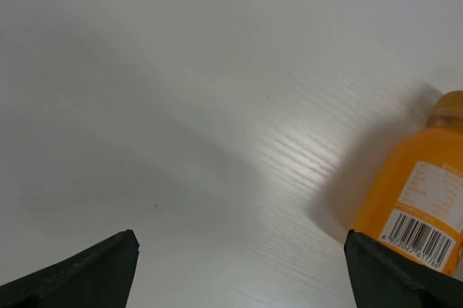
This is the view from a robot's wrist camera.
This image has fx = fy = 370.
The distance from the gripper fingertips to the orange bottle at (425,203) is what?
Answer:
10.9 cm
